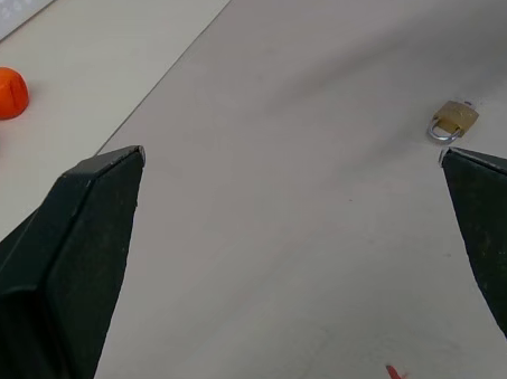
Q1. Set the gripper width for the brass padlock: how wide is it, in meters? Tell me briefly.
A1. About 0.024m.

